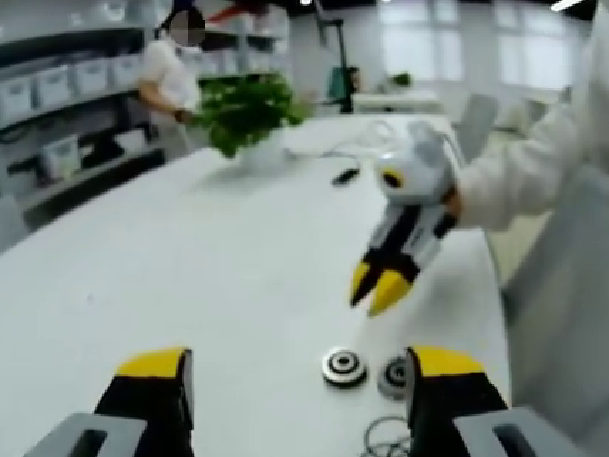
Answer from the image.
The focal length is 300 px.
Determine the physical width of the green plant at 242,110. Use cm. About 27.5 centimetres.
